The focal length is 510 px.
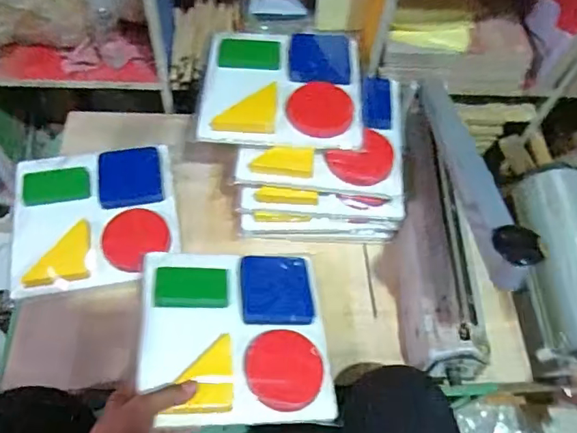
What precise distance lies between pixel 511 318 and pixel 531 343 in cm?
37.9

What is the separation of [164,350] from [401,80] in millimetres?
478

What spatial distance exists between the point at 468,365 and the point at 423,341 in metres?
0.055

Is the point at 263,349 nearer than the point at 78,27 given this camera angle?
Yes

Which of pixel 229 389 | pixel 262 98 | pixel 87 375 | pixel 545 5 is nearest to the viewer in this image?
pixel 229 389

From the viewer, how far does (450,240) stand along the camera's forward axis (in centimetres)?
59.9

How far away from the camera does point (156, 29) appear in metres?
0.656

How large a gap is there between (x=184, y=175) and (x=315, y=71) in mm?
230

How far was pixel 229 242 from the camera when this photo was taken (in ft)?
2.188

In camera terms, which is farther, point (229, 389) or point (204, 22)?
point (204, 22)

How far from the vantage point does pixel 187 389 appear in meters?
0.484

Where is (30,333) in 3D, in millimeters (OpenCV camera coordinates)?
(-297, 135, 588)

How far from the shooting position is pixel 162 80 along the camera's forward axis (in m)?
0.737

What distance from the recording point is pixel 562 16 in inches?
28.19

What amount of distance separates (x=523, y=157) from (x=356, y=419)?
576mm

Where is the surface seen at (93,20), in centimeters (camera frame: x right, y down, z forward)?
(-27.5, -27.6, 71.9)

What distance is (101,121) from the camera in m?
0.738

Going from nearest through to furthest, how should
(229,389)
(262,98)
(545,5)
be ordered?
(229,389) < (262,98) < (545,5)

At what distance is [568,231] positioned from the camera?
80.7 cm

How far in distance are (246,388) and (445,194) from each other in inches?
12.92

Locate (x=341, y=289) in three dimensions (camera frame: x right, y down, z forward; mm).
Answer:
(67, 94, 658)

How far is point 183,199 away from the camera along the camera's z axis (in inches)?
27.52

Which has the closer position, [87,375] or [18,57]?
[87,375]
